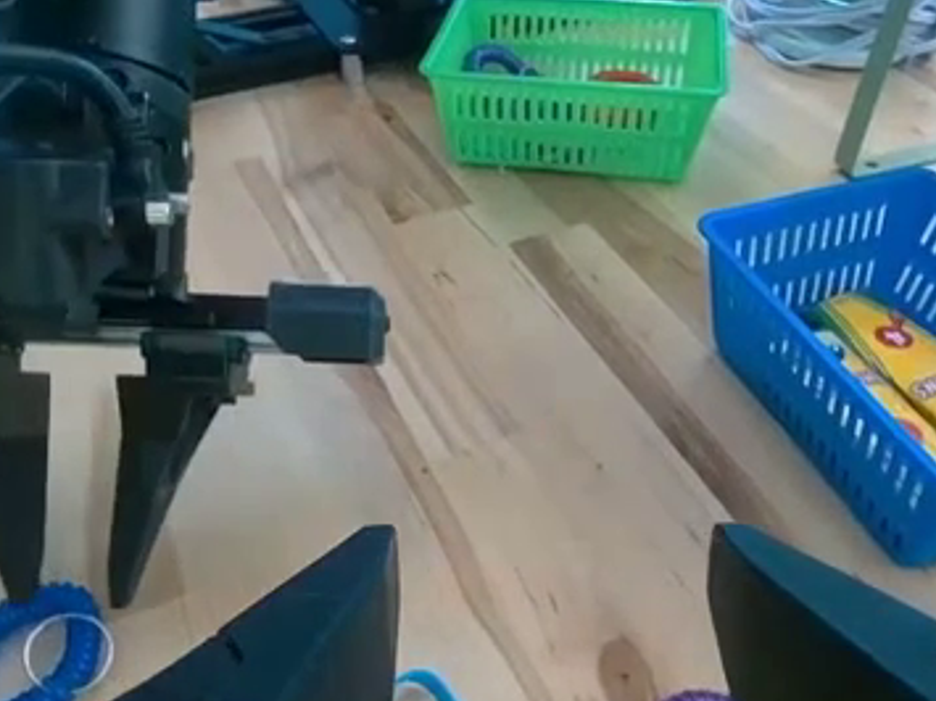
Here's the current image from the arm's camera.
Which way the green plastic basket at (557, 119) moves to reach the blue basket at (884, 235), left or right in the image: right.
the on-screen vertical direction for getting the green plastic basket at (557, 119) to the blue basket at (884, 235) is down
